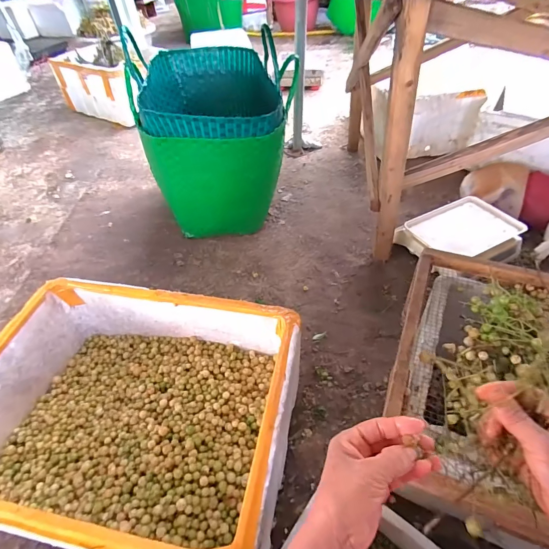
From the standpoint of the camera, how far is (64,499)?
0.602 m

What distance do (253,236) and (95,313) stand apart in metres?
0.637

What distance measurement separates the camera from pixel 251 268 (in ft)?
3.946

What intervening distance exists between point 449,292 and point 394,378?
0.252 meters

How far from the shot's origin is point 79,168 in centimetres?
160.1

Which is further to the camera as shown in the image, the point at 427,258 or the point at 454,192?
the point at 454,192

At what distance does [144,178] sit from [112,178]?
136 mm

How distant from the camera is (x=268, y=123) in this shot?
1.006 metres

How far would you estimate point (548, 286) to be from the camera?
671 mm

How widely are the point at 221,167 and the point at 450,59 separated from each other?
1.166 metres

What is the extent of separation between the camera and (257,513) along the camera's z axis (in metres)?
0.476

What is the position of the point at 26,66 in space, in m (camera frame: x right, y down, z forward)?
(-1.500, -1.255, 2.120)

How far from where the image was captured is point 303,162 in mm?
1622

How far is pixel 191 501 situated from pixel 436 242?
1.108m

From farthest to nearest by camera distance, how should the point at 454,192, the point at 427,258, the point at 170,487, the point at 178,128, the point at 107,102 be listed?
1. the point at 107,102
2. the point at 454,192
3. the point at 178,128
4. the point at 427,258
5. the point at 170,487

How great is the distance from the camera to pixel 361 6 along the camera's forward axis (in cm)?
110.8

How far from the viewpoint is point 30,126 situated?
193.3 centimetres

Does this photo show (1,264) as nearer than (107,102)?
Yes

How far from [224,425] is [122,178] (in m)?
1.300

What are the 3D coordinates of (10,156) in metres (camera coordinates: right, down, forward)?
(-1.283, -0.575, 1.704)

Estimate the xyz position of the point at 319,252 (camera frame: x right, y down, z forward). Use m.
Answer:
(0.158, -0.078, 1.226)

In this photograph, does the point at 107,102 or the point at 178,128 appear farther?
the point at 107,102

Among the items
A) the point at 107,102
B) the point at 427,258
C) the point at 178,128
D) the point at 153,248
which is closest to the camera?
the point at 427,258
